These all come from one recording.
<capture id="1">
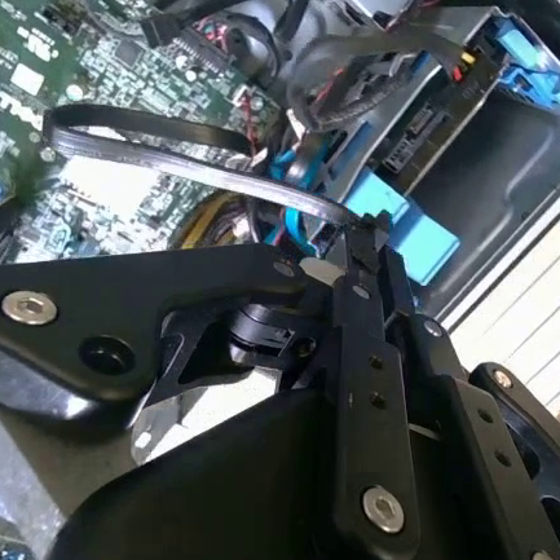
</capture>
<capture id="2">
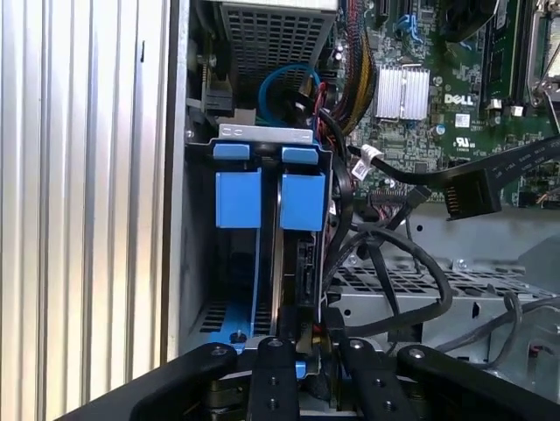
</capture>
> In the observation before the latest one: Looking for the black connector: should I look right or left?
left
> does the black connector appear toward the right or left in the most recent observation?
right
